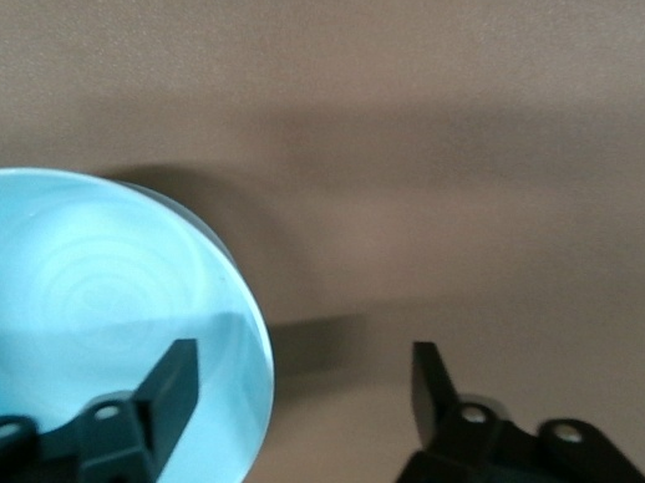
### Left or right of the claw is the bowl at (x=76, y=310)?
left

